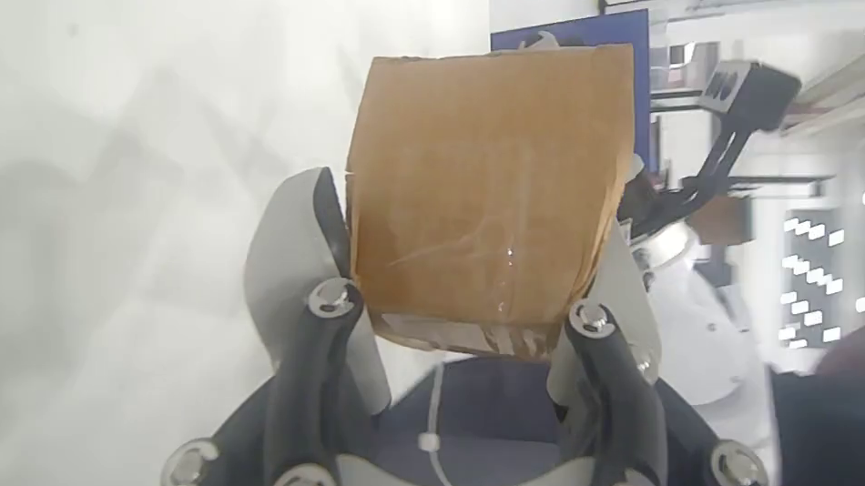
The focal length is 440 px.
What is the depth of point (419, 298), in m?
0.112
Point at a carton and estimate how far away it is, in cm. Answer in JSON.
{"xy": [488, 198], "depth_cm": 11.2}
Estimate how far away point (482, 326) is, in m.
0.109
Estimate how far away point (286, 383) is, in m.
0.076
